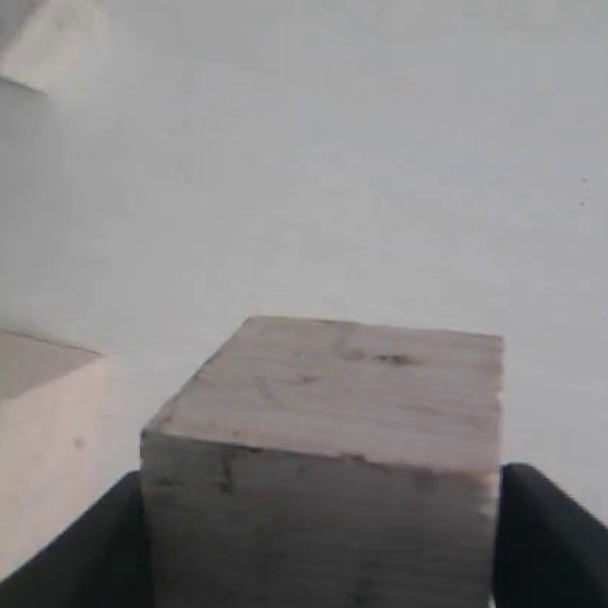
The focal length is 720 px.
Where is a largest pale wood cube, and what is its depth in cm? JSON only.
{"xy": [22, 394], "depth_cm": 22.4}
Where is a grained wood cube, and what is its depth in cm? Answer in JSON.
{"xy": [320, 467], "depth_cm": 8.9}
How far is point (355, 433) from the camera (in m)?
0.094
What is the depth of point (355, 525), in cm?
9.2
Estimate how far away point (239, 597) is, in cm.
7.7
